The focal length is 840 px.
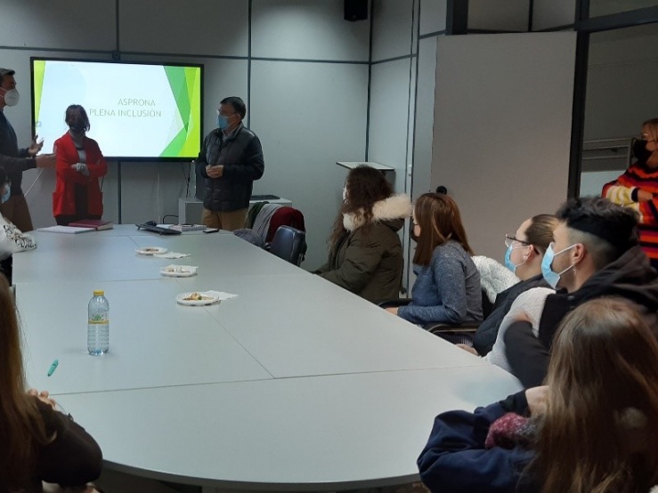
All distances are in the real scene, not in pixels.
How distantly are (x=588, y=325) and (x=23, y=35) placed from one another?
661 cm

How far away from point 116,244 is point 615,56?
4883 millimetres

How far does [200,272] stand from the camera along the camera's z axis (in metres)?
4.17

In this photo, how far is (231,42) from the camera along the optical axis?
25.1 ft

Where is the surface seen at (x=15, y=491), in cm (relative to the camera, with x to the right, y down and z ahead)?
(-52, 41, 137)

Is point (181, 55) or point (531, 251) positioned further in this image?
point (181, 55)

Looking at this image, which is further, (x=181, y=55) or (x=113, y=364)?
(x=181, y=55)

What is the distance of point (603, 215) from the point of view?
2.42 meters

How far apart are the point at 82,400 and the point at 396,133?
584cm

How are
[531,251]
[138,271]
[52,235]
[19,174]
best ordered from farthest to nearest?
[19,174]
[52,235]
[138,271]
[531,251]

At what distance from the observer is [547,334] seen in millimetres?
2383

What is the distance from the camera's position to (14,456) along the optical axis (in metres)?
1.34

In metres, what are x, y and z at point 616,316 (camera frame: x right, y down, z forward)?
(0.48, 0.12, 1.44)

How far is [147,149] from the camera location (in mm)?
7460

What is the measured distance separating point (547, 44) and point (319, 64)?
9.38ft

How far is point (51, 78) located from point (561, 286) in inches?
221

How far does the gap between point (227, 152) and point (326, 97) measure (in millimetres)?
1692

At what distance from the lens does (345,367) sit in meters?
2.52

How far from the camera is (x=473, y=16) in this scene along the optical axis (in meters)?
6.03

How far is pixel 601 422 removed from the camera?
1418 millimetres

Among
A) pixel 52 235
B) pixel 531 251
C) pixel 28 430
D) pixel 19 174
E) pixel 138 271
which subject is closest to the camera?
pixel 28 430

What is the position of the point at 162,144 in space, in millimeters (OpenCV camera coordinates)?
(-1508, -924, 7500)

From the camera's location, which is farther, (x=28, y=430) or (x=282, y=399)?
(x=282, y=399)
